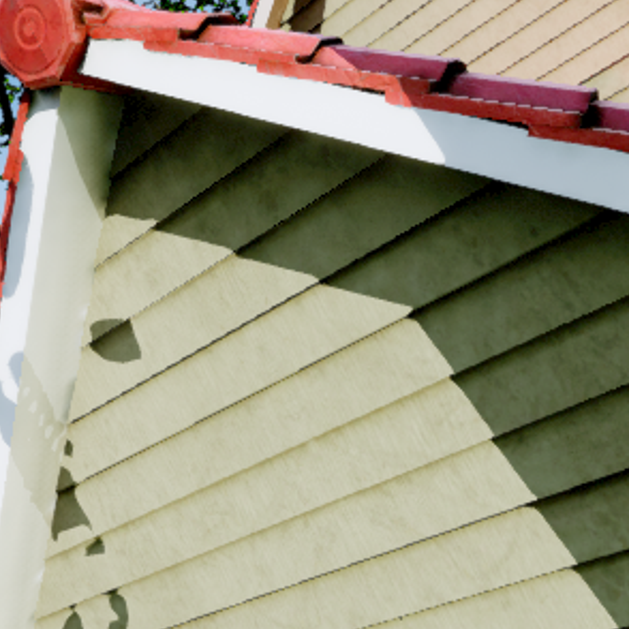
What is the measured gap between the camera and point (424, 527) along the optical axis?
2417 millimetres

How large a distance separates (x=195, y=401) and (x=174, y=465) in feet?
1.05

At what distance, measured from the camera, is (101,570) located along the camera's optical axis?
3182 mm

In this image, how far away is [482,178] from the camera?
2.13 m

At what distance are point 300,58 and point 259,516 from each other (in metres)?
1.71

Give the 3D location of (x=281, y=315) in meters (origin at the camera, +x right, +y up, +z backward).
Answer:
(-0.11, -0.01, -2.55)

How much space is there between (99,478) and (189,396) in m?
0.67

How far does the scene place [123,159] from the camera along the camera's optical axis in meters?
2.74

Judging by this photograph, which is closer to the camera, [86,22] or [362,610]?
[86,22]

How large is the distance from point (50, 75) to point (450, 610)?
231 cm

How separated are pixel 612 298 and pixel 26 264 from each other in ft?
6.77

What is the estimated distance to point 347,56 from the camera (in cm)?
209

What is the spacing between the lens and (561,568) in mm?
2207

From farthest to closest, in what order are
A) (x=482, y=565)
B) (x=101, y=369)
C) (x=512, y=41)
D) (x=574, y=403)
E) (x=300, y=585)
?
(x=512, y=41), (x=101, y=369), (x=300, y=585), (x=482, y=565), (x=574, y=403)

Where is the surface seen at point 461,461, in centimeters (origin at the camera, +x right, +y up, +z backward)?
(51, -51, -233)

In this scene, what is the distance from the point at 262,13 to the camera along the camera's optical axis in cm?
753

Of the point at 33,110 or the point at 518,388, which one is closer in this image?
the point at 518,388

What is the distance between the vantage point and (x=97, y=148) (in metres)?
2.68

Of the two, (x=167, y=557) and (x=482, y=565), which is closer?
(x=482, y=565)

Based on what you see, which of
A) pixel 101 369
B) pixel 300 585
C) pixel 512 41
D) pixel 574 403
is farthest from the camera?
pixel 512 41

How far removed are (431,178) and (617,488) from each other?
1168 millimetres

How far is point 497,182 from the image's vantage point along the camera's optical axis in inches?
83.8

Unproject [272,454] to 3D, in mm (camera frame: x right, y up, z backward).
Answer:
(-154, -546, -2655)
